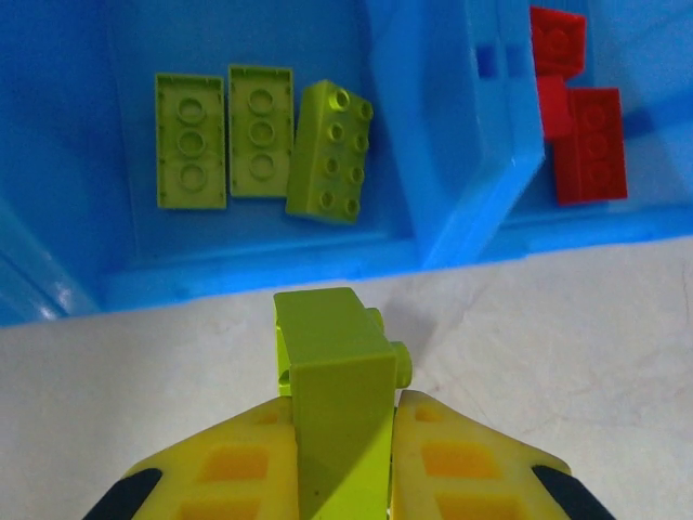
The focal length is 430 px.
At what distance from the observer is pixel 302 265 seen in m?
0.17

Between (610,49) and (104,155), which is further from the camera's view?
(610,49)

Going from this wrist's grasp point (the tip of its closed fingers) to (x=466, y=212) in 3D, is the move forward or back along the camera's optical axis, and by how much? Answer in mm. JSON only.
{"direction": "forward", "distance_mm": 56}

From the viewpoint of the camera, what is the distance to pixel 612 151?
23.9 cm

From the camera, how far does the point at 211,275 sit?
168mm

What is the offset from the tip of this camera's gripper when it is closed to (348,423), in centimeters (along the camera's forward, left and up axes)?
(-1.5, -0.1, 0.6)

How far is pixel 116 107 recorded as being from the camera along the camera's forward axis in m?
0.21

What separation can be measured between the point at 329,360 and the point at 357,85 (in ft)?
0.64

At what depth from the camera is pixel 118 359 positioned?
21.2 centimetres

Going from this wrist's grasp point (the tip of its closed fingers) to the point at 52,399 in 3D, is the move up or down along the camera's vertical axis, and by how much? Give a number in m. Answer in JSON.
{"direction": "down", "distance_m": 0.032}

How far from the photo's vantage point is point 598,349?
0.879 ft

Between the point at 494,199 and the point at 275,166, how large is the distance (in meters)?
0.11

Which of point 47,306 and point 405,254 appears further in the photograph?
point 405,254

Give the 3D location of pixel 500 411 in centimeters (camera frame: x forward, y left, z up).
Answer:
(25.4, -9.7, -9.0)

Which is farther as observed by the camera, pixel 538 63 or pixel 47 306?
pixel 538 63

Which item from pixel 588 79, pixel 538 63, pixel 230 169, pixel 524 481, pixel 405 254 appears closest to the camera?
pixel 524 481

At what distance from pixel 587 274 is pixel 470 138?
18.1cm

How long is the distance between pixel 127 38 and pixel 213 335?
156mm

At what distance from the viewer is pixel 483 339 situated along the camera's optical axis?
252mm

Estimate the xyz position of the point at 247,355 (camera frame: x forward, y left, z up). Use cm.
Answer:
(22.4, 4.9, -5.0)

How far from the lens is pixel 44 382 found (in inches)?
8.08

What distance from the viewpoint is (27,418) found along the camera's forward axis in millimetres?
204

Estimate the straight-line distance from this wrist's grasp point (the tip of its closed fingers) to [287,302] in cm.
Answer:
2.9

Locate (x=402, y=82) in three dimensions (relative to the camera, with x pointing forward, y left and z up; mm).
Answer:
(182, -27, 77)

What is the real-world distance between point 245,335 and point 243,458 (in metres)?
0.16

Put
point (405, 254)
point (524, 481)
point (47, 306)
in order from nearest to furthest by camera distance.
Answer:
1. point (524, 481)
2. point (47, 306)
3. point (405, 254)

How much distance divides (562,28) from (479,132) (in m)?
0.16
